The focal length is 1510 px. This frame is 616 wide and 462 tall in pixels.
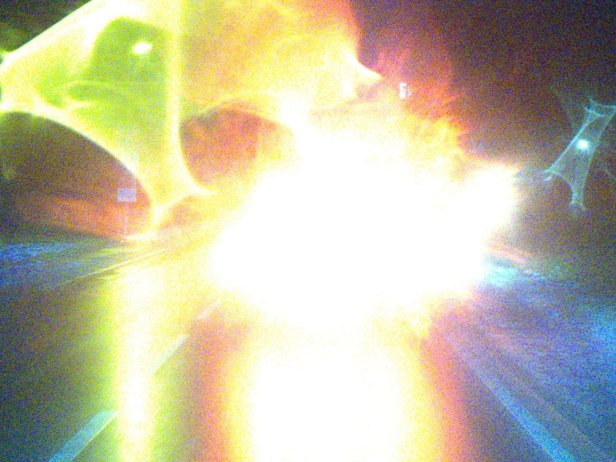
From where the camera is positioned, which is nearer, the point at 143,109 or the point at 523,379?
the point at 523,379

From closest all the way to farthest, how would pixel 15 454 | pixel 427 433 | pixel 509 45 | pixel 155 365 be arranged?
pixel 15 454
pixel 427 433
pixel 155 365
pixel 509 45

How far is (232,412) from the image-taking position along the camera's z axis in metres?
11.2

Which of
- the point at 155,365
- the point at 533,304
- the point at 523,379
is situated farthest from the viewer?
the point at 533,304

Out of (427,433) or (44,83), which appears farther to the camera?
(44,83)

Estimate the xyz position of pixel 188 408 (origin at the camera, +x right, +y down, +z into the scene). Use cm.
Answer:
(-88, 130, 1114)

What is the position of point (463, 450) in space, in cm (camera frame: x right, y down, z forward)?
(97, 136, 942)

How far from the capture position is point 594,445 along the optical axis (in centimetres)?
943

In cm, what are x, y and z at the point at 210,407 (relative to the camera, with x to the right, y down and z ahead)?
(-72, 130, 1117)

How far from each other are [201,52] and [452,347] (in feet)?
112

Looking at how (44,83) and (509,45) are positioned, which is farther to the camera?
(509,45)

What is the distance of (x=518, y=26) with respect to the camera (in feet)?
226

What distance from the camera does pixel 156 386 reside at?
40.9 feet

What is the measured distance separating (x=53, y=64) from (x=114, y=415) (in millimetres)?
34629

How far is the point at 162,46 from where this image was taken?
46.0m

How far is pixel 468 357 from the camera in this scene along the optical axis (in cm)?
1545

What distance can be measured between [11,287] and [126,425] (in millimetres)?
15116

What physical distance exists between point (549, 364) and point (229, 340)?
15.3 ft

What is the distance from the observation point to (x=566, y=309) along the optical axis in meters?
20.3

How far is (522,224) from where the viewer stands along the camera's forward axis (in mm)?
46343

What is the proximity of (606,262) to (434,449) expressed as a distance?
67.9 ft

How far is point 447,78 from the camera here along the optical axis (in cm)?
7093

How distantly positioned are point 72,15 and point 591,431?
36.0 metres
